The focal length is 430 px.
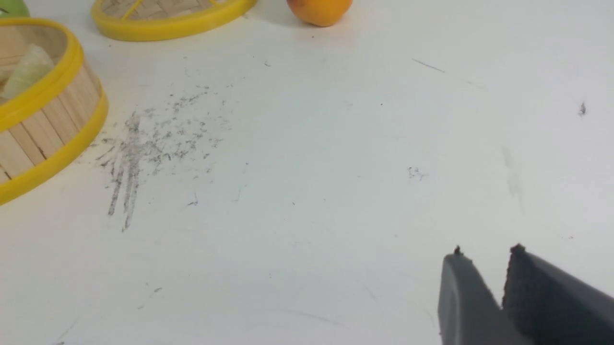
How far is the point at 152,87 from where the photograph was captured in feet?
1.382

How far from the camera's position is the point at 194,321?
238 millimetres

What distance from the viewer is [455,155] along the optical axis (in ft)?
1.008

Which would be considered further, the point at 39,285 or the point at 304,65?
the point at 304,65

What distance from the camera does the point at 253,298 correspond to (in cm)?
24.5

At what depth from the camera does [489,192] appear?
280 mm

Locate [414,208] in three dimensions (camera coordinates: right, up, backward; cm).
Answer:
(6.7, -1.7, -27.7)

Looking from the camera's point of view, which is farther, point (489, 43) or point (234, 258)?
point (489, 43)

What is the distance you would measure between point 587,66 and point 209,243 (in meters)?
0.338

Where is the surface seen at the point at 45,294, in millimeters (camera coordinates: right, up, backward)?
(-159, -69, -265)

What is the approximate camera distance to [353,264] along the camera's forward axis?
253 millimetres

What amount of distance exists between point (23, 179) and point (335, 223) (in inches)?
9.31

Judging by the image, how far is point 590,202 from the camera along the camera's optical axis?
268 mm

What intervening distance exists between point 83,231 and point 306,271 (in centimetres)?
16.2

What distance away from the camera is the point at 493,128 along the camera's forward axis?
1.059 ft

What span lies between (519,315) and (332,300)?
13.6 cm
